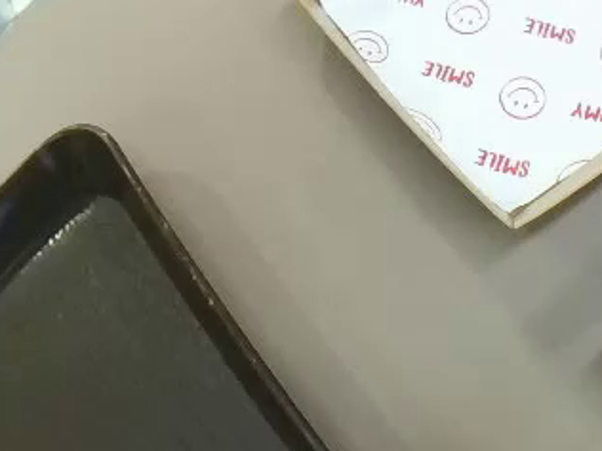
Q1. What's the distance to point (412,6) from the camera position? Reply in plain English.
A1. Point (412,6) is at a depth of 27.4 cm.

Q2. Can you tell how far point (583,238) is from the camera? Reply in plain English.
A2. The distance from the camera to point (583,238) is 23.4 cm.

Q3. Identify the one closer to the camera: point (218,0) or point (595,164). Reply in plain English.
A3. Of the two, point (218,0) and point (595,164), the one nearest the camera is point (595,164).

Q4. Point (364,177) — depth? Reply in plain English.
A4. The camera is separated from point (364,177) by 26.3 cm.

Q5. What's the distance to point (581,183) from the camera position? Reply in plain English.
A5. Seen from the camera, point (581,183) lies at a depth of 22.9 cm.

Q6. how far point (119,301) from point (412,6)
Reply in plain English.
A6. Measured point to point, point (119,301) and point (412,6) are 17.0 cm apart.

